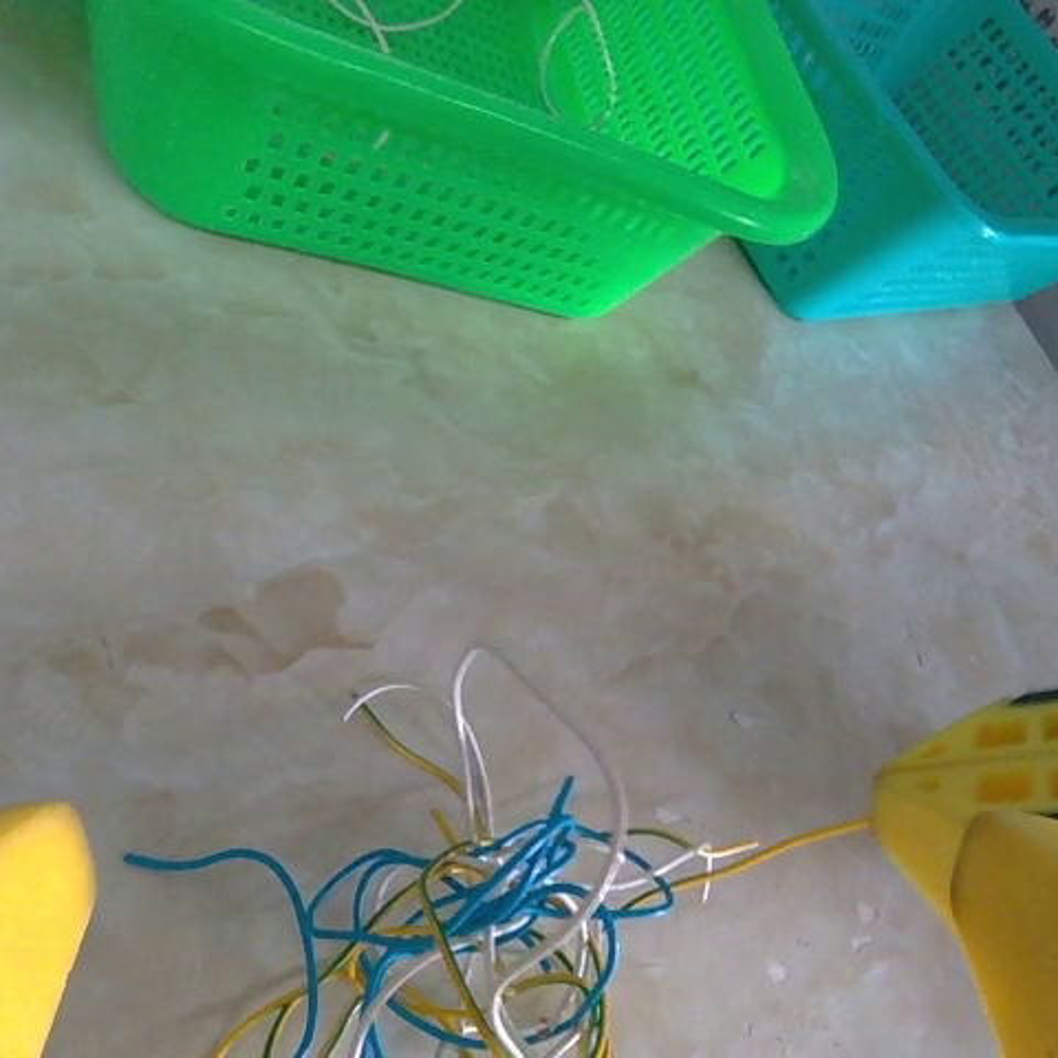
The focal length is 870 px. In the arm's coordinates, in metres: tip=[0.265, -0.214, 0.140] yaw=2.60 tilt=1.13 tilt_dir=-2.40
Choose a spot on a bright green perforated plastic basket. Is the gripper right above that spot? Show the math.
Bright green perforated plastic basket: pixel (261, 120)
Where the gripper would land: (214, 978)
Offset right in the image ≈ -0.044 m (measured parallel to the ground, though from here the point appears right of the landing spot)
Offset up in the image ≈ 0.190 m
Image right, in the arm's axes = (cos(yaw), sin(yaw)) = (cos(2.60), sin(2.60)) = (-0.857, 0.516)
Image up, in the arm's axes = (-sin(yaw), cos(yaw)) = (-0.516, -0.857)
Move = offset right × image right + offset up × image up = -0.044 × (-0.857, 0.516) + 0.190 × (-0.516, -0.857) = (-0.060, -0.186) m
Target = tip + move = (0.265, -0.214) + (-0.060, -0.186) = (0.205, -0.400) m
Length of the move = √((-0.060)² + (-0.186)²) = 0.195 m
Lined up (within 0.02 m)? 0.195 ≥ 0.02, so no
